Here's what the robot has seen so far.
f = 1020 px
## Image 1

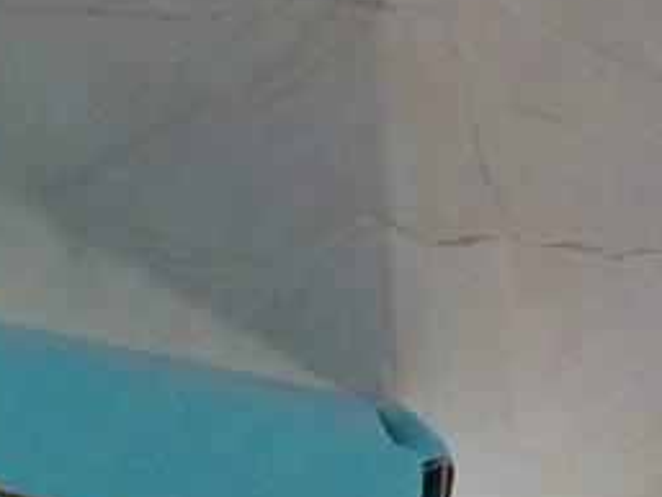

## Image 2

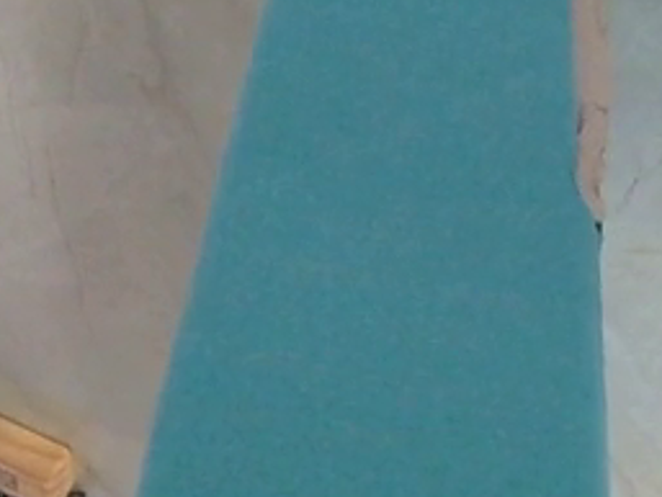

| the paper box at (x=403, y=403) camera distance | 66 mm. |
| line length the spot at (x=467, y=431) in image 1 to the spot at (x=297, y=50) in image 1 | 92 mm. |
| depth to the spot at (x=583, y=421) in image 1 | 222 mm. |
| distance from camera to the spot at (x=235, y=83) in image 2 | 199 mm. |
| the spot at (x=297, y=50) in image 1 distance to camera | 220 mm. |
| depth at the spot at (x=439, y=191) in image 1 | 220 mm. |
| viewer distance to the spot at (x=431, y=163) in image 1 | 219 mm. |
